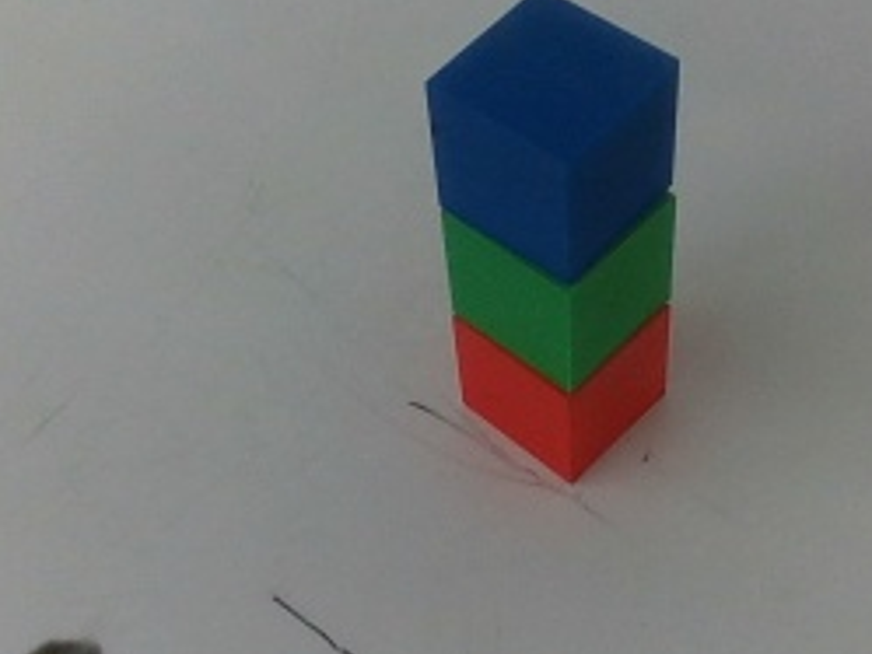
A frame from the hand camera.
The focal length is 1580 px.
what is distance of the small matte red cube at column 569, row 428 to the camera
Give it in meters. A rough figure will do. Around 0.50 meters.
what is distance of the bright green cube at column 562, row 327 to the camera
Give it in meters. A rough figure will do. Around 0.45 meters.
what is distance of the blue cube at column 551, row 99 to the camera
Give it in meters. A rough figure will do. Around 0.41 meters.
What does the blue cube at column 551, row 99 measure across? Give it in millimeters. Just about 69 millimeters.
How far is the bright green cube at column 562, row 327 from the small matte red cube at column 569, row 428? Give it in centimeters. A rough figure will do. 5 centimeters
